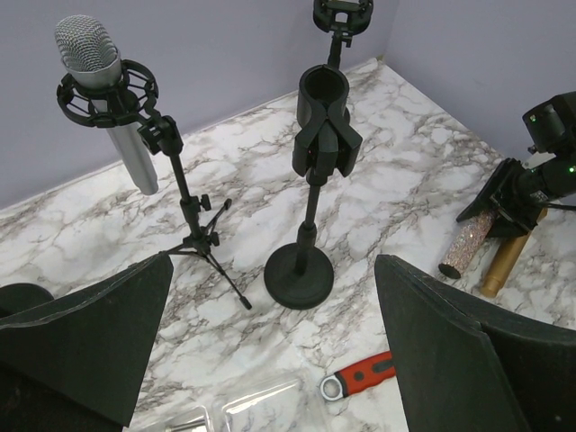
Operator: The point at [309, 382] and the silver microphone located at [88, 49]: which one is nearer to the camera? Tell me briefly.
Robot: the silver microphone located at [88, 49]
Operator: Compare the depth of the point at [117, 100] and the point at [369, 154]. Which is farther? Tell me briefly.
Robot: the point at [369, 154]
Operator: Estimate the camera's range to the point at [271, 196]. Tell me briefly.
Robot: Estimated at 25.2 inches.
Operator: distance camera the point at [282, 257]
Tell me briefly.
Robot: It's roughly 22.0 inches from the lens.
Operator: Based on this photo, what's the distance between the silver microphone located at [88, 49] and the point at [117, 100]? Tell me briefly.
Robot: Approximately 2.0 inches.
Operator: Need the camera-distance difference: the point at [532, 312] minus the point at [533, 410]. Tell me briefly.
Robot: About 19.4 inches.
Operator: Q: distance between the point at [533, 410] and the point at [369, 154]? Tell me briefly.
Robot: ~26.9 inches
